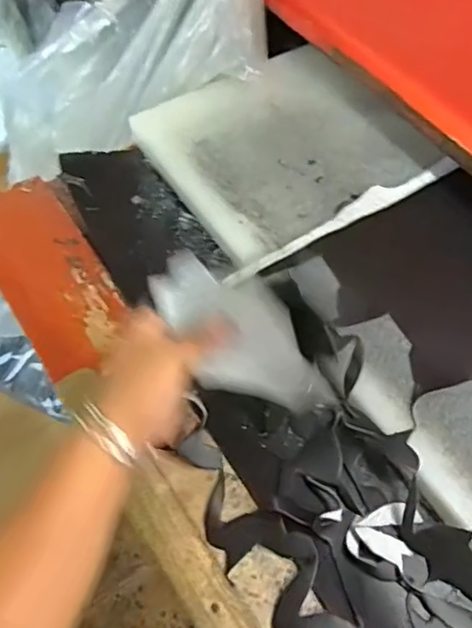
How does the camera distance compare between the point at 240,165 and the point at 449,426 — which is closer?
the point at 449,426

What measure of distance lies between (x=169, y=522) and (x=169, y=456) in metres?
0.074

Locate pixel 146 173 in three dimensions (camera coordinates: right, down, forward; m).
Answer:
(-0.115, -0.184, 0.750)

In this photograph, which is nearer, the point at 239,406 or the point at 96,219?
the point at 239,406

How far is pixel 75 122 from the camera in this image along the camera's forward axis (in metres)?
1.005

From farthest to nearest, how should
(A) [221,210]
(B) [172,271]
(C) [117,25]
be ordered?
(C) [117,25], (A) [221,210], (B) [172,271]

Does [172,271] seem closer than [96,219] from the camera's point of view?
Yes

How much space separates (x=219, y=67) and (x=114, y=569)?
1106 mm

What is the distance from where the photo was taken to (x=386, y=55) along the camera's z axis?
0.681 meters

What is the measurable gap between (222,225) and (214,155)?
0.349 feet

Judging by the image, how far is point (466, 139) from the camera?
63.8 centimetres

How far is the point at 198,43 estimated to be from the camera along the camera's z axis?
0.778 meters

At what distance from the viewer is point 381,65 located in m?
0.691

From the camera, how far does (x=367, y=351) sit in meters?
0.561

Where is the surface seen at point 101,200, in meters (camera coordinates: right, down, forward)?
(-0.161, -0.136, 0.692)

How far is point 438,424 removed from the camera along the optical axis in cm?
51.7

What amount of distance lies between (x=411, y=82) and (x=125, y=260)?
40.2 cm

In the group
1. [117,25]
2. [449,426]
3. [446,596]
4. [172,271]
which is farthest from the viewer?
[117,25]

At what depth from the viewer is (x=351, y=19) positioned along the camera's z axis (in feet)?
2.274

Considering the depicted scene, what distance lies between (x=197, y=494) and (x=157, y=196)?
0.386m

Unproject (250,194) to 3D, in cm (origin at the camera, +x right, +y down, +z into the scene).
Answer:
(2.0, -14.2, 67.8)

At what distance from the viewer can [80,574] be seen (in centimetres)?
37.7

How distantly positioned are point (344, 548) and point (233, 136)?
0.513m
